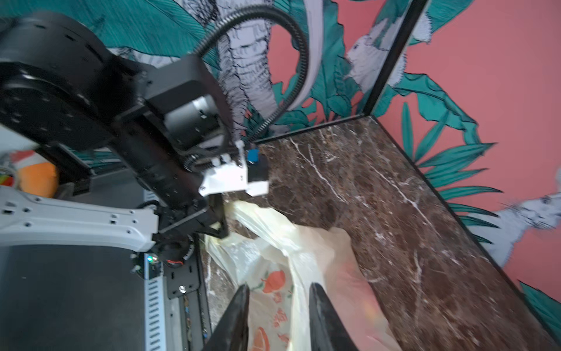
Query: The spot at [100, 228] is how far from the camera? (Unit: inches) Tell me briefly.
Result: Maybe 11.9 inches.
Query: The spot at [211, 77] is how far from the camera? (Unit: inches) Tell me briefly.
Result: Maybe 7.4 inches.
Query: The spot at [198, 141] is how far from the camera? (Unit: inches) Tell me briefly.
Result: Maybe 7.5 inches.
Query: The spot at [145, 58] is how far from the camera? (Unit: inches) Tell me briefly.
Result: Maybe 17.0 inches.
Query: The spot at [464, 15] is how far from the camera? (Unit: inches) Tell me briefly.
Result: Maybe 18.6 inches.
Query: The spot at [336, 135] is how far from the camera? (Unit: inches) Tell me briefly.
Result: Maybe 28.5 inches.
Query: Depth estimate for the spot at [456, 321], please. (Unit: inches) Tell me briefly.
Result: Somewhere near 17.7 inches.
